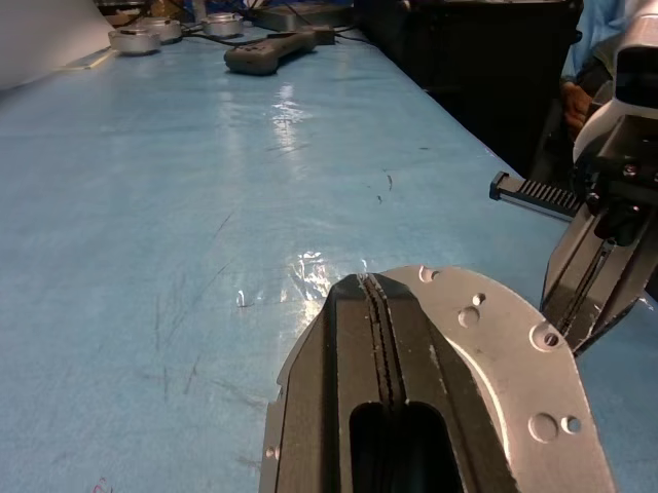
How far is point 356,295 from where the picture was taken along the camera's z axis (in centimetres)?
8.4

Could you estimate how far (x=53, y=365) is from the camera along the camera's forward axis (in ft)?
0.665

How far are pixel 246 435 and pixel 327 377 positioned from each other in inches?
4.84

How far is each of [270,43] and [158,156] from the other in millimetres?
396

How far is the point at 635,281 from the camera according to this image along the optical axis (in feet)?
0.465

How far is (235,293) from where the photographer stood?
242 millimetres

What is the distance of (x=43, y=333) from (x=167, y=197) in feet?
0.487

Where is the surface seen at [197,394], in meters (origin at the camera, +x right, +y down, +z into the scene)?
(-0.062, 0.067, 0.187)

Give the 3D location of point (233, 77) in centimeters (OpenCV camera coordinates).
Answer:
(-15.4, -27.8, 63.8)

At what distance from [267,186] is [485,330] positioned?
10.54 inches

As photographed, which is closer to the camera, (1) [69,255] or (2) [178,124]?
(1) [69,255]

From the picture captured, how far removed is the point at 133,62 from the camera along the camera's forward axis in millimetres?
762

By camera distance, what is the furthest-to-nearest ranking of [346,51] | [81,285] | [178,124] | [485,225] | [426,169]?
[346,51]
[178,124]
[426,169]
[485,225]
[81,285]

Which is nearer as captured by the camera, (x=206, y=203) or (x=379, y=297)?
(x=379, y=297)

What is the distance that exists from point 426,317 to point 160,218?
0.279 m

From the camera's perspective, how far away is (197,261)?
26.7 centimetres

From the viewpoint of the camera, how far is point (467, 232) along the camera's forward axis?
287 mm

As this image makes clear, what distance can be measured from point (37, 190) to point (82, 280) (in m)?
0.157

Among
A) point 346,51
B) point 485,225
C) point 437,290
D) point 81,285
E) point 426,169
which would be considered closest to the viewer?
point 437,290

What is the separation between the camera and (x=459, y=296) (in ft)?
0.396

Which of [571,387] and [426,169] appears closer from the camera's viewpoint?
[571,387]

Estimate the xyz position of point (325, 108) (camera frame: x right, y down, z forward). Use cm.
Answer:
(-0.7, -18.2, 51.1)

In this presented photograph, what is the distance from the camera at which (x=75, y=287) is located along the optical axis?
0.815ft
